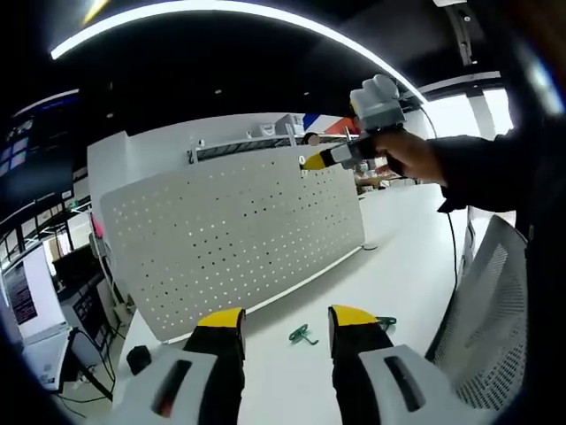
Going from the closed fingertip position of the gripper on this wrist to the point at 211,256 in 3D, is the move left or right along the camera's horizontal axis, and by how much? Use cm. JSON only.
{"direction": "left", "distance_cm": 15.5}

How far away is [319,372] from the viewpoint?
0.210m

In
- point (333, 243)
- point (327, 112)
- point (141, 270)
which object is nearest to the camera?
point (141, 270)

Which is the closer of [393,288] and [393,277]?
[393,288]

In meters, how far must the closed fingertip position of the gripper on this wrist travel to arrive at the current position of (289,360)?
0.222

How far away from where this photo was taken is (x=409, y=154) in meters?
0.201

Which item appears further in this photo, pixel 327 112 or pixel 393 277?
pixel 327 112

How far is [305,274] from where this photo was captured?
0.505 m

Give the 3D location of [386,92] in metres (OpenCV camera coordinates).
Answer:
(0.132, -0.168, 0.177)

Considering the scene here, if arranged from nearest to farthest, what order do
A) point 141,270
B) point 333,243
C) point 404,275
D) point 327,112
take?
1. point 141,270
2. point 404,275
3. point 333,243
4. point 327,112

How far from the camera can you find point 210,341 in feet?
0.225

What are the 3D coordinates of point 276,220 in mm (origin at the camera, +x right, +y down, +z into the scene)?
(-21, 0, 454)

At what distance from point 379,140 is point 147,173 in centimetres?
293.9

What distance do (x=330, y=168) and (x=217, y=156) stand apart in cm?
249.5

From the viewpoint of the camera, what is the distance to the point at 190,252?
35.4cm

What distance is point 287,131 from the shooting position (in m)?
2.733

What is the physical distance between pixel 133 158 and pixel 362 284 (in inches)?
122.65

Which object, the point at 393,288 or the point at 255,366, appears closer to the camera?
the point at 255,366

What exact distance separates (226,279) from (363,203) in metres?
1.317

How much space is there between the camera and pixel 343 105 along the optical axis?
3.772 meters

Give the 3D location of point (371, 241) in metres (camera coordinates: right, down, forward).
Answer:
(0.328, 0.080, 0.654)

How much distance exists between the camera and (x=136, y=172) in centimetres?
204.2

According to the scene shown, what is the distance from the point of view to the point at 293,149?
47.5cm

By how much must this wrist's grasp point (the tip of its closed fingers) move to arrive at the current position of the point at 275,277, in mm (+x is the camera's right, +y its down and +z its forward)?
(-22, 94, 332)

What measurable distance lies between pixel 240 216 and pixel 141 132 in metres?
3.091

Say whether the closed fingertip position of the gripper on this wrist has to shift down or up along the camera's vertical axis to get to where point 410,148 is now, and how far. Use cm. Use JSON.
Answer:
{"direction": "up", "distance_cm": 14.7}

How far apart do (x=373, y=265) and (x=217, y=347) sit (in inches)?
20.13
